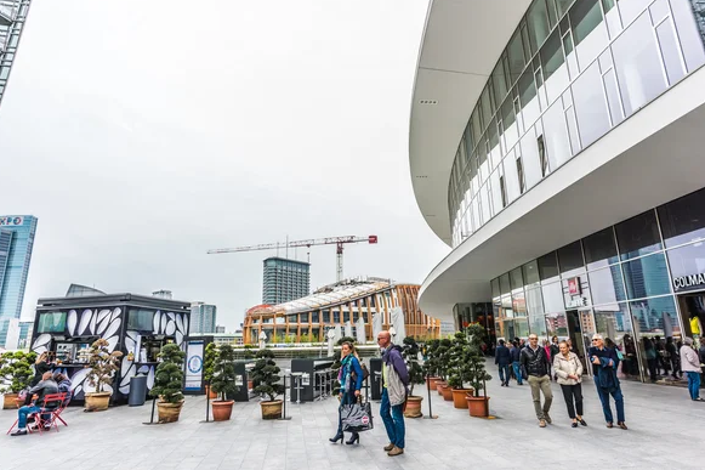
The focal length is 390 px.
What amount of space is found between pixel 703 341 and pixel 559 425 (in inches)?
180

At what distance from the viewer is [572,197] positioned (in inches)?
385

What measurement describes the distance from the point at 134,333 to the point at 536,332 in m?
15.7

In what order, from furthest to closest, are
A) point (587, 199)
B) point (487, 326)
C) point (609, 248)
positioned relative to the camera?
point (487, 326)
point (609, 248)
point (587, 199)

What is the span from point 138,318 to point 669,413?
1477cm

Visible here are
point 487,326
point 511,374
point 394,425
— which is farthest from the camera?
point 487,326

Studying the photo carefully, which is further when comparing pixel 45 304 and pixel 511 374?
pixel 511 374

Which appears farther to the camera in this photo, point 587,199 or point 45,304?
point 45,304

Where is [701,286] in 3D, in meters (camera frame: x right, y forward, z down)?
(8.65, 9.57, 1.26)

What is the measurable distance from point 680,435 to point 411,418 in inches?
190

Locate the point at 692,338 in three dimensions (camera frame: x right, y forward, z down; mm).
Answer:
(8631, 9824, 2620)

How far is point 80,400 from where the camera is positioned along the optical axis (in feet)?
40.9

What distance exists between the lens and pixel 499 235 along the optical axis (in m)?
13.1

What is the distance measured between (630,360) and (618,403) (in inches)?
258

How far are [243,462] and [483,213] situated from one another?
45.1 feet

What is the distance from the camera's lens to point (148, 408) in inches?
461

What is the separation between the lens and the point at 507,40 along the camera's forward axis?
1372 centimetres

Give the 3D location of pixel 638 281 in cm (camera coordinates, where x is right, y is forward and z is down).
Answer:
(854, 1154, 138)

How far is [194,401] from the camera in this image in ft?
43.0

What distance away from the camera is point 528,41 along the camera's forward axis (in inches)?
508

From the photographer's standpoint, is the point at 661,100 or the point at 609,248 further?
the point at 609,248

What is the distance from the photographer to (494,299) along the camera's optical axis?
23078mm

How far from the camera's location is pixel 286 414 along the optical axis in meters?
9.99
